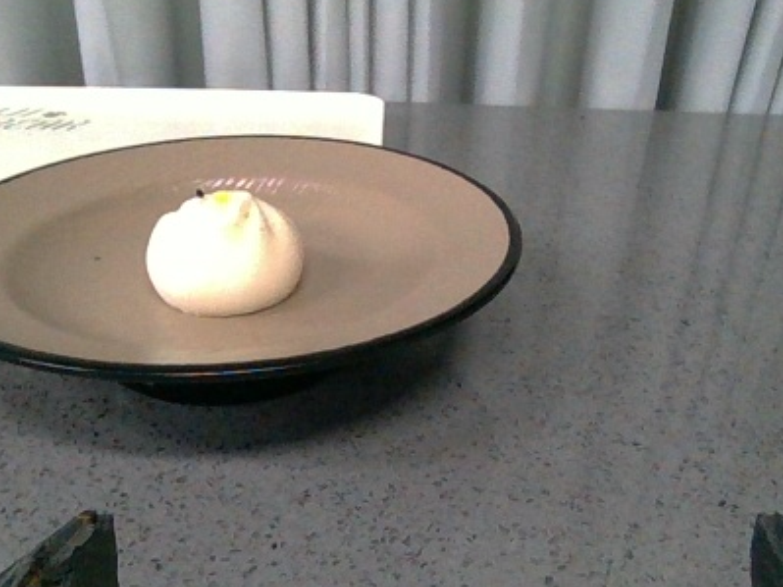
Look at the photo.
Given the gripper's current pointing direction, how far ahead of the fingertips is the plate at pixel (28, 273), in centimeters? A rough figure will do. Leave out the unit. 20
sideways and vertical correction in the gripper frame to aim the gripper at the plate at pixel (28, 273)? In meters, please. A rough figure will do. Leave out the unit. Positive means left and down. (0.13, 0.05)
